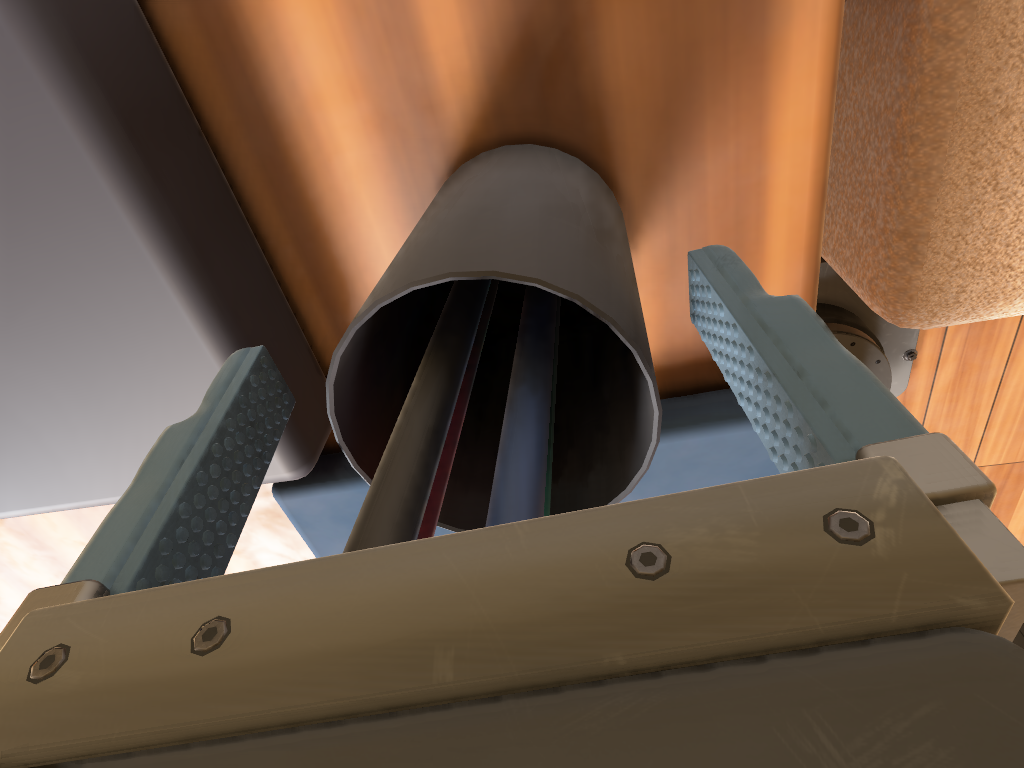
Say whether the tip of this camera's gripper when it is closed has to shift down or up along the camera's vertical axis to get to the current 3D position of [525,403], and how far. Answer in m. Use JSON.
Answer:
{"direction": "down", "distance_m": 0.019}

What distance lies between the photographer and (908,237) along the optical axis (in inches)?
25.20

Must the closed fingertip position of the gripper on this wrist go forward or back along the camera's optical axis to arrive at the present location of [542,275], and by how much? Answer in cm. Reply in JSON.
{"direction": "back", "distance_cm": 2.2}

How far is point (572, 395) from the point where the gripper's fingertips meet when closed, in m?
0.08

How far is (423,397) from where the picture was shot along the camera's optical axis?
0.14m

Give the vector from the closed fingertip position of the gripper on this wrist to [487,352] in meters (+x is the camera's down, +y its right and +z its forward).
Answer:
(0.000, -0.002, 0.109)

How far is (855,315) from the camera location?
41.74 inches

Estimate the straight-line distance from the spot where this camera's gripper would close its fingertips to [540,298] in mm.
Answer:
41

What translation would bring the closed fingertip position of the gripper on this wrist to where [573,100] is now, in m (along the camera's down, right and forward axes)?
(-0.097, 0.033, 0.074)

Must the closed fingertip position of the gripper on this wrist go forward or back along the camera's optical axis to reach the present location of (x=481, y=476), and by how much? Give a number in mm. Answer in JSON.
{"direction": "forward", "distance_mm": 46}

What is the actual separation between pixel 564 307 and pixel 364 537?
0.19m

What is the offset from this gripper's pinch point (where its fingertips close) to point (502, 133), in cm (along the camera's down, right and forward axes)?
(-8.8, 0.5, 8.2)

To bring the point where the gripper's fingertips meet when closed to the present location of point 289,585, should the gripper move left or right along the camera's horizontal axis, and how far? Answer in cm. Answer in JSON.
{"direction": "left", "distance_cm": 1.8}

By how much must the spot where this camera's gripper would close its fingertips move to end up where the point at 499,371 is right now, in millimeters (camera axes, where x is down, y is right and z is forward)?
(9, 4, 100)

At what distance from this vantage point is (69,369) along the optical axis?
0.795 feet

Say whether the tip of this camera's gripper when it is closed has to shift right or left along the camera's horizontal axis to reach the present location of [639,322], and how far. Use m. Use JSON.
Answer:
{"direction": "right", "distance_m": 0.043}

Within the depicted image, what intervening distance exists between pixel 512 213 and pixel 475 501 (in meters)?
0.09

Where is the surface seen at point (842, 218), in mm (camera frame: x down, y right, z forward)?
(-217, 434, 759)

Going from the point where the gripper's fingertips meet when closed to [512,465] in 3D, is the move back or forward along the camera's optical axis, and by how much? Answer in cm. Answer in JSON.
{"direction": "back", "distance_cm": 3.1}

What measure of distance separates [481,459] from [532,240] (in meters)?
0.09
